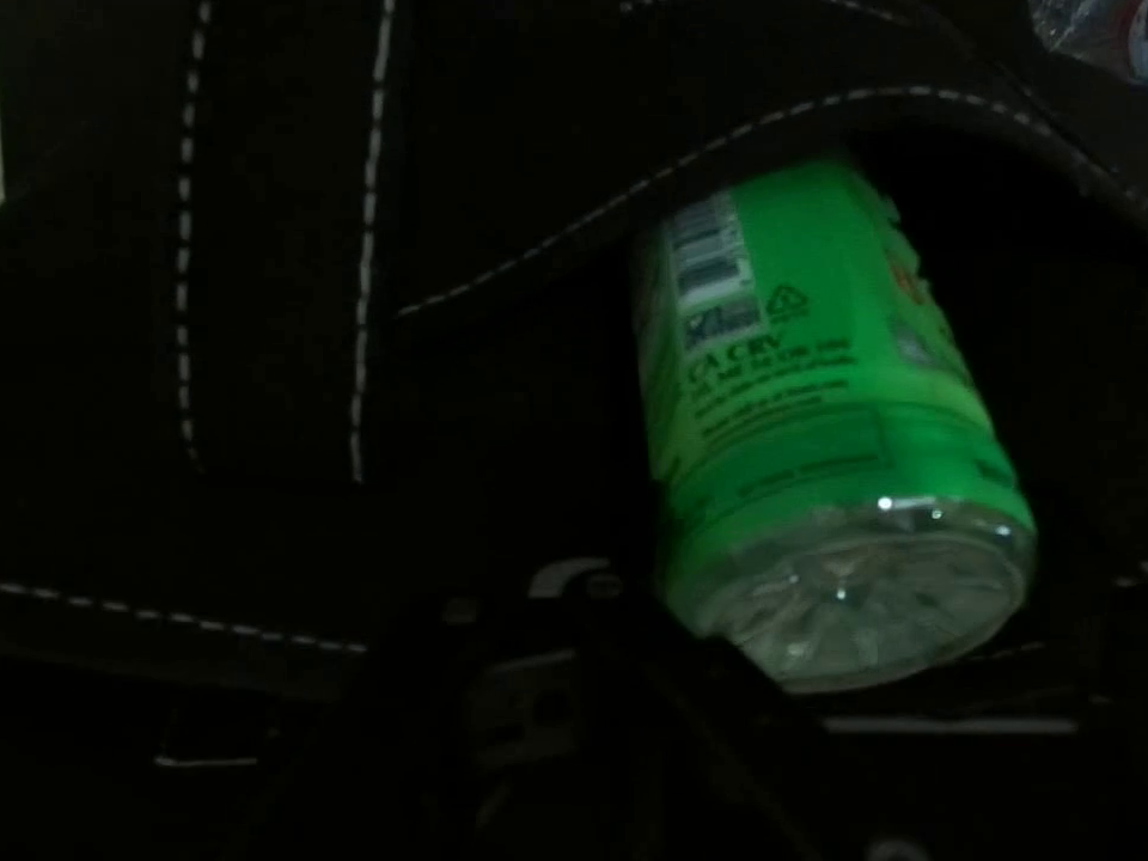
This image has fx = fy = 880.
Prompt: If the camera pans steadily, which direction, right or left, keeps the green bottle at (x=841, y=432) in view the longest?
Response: Right.

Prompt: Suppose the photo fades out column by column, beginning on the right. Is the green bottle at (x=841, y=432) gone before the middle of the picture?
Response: Yes.

